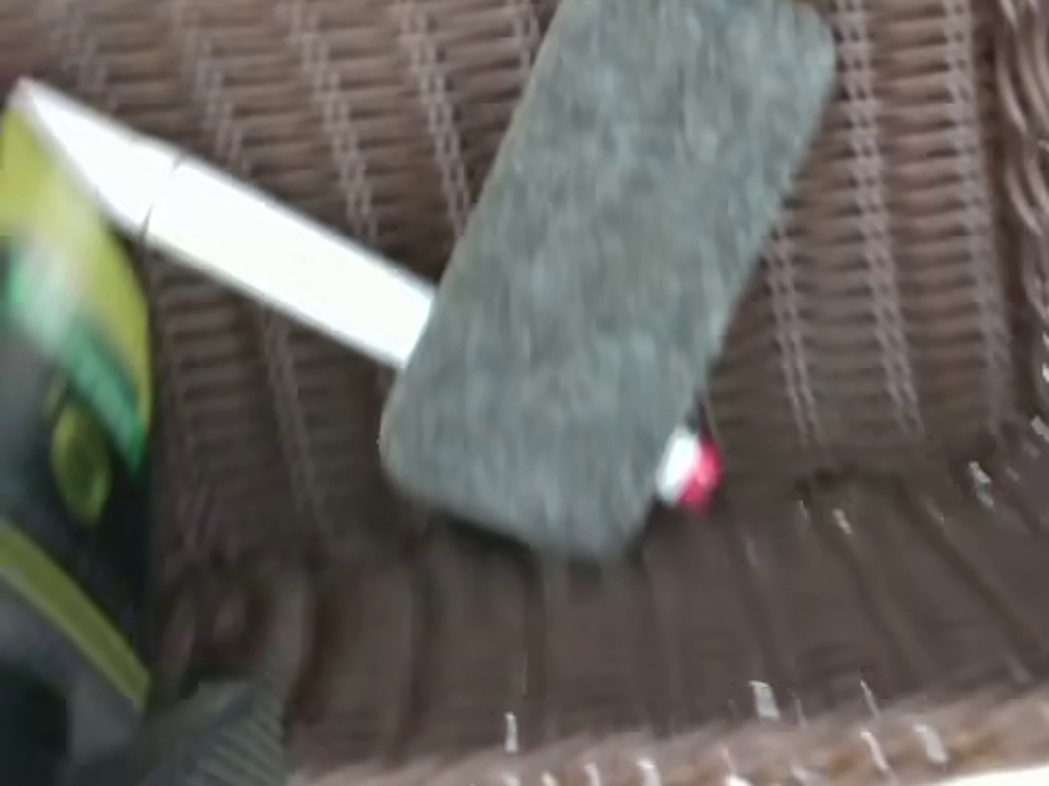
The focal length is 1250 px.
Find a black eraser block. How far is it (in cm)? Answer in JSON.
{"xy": [611, 238], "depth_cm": 22.4}
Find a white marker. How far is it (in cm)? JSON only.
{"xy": [272, 247], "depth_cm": 23.1}
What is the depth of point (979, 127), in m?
0.251
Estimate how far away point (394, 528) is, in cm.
25.6
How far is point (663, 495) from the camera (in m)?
0.245
